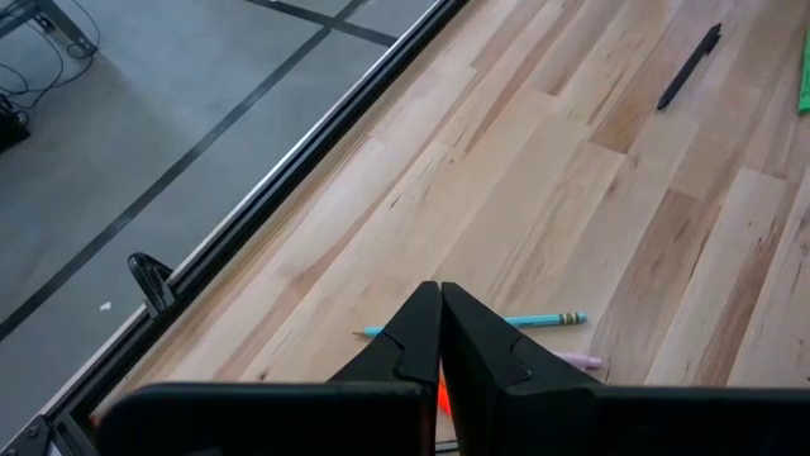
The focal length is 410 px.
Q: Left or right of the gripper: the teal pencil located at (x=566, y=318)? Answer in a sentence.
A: For alignment with the teal pencil located at (x=566, y=318), the direction of travel is right.
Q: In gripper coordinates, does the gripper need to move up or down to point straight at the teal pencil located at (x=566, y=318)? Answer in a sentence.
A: To aim directly at the teal pencil located at (x=566, y=318), the end effector must shift, in its own frame, down.
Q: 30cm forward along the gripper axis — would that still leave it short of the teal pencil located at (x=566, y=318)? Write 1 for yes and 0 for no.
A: 0
